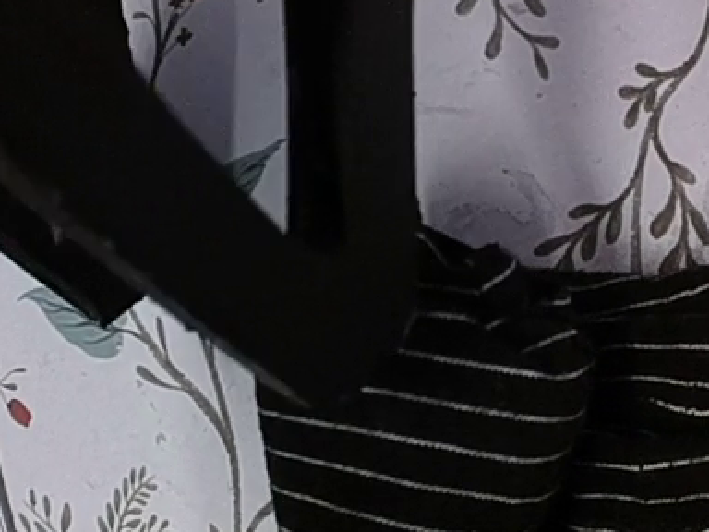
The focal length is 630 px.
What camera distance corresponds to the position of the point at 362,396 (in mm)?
70

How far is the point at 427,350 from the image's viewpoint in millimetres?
69

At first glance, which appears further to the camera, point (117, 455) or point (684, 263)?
point (117, 455)

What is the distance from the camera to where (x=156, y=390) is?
12.7 cm

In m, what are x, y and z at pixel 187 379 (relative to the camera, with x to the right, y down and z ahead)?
(-0.034, 0.023, 0.125)

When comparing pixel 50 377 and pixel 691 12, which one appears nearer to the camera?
pixel 691 12

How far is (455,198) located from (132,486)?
0.303 ft

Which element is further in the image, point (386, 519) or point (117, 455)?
point (117, 455)

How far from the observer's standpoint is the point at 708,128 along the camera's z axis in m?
0.099

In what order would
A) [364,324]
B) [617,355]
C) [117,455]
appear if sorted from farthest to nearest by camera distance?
[117,455]
[617,355]
[364,324]

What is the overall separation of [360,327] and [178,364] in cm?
7.6

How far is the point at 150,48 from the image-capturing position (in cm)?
13.4

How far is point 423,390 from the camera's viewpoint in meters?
0.068

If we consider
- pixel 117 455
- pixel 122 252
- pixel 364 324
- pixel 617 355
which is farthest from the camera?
pixel 117 455

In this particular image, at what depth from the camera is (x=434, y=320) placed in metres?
0.071

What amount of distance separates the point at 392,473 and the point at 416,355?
0.014m

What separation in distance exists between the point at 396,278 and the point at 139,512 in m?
0.097

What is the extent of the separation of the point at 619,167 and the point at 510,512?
6.6 centimetres

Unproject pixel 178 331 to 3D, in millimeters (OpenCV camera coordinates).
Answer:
(-36, 14, 126)

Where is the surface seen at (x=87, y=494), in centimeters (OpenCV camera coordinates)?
(-6.2, 5.3, 13.1)

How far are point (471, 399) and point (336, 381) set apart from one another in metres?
0.016

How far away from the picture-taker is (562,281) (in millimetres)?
104

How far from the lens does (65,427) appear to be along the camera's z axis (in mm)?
134
